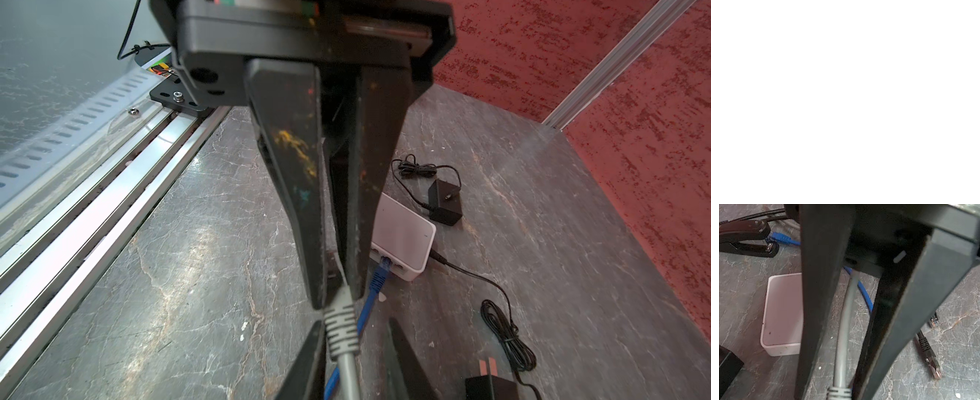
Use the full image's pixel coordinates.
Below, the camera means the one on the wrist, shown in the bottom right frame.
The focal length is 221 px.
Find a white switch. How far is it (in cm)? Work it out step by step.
Pixel: (781, 313)
Edge pixels: (779, 356), (787, 274)
Apparent span = √((787 − 779)² + (356 − 274)²) = 82 px
Real span ≈ 10.5 cm
Depth = focal length × real span ÷ apparent span = 221 × 10.5 ÷ 82 = 28.3 cm
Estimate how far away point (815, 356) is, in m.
0.094
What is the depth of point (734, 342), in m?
0.282
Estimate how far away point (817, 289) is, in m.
0.086
